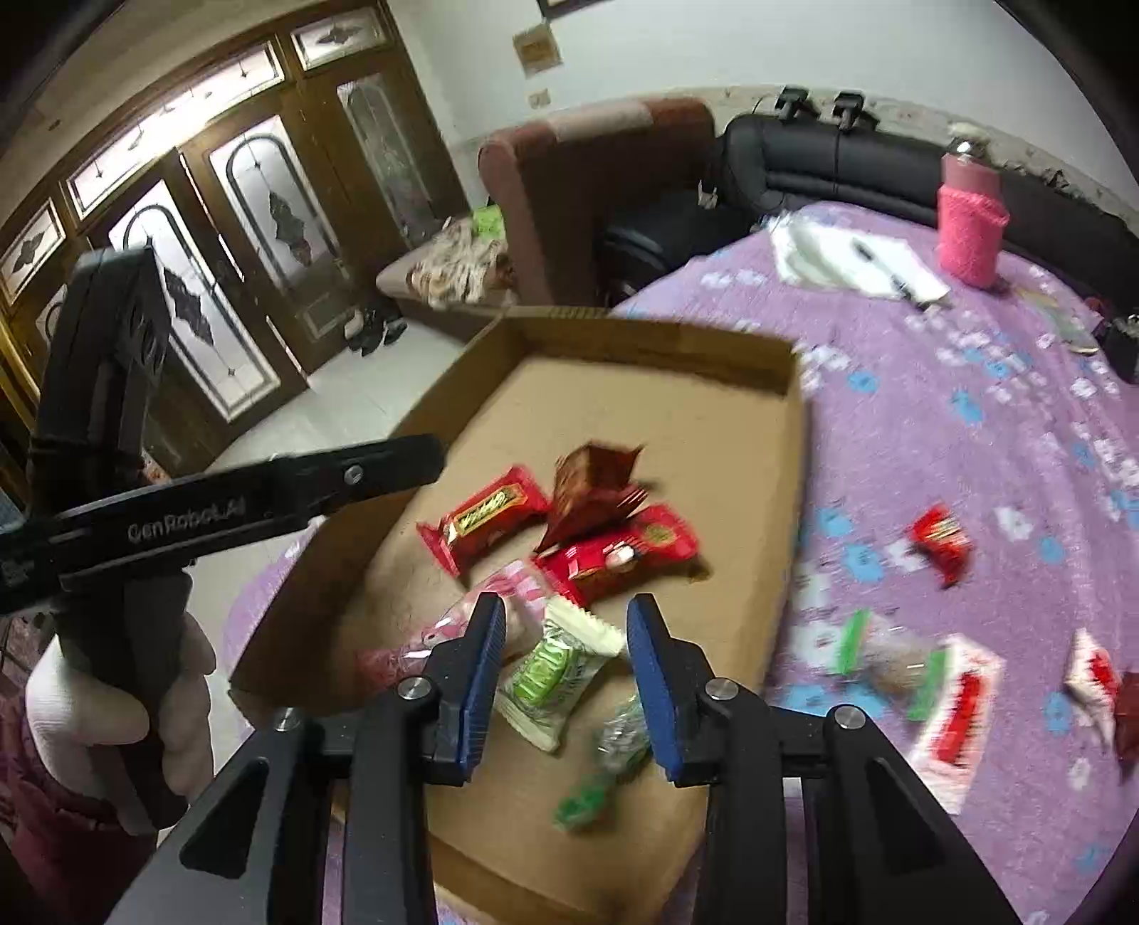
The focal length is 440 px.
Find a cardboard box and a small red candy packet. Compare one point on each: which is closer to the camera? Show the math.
Cardboard box: at (713, 403), depth ≈ 24.3 cm
Small red candy packet: at (512, 499), depth ≈ 20.6 cm
Depths: 20.6 < 24.3
Answer: small red candy packet
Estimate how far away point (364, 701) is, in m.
0.170
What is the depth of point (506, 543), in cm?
21.1
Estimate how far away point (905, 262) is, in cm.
30.8
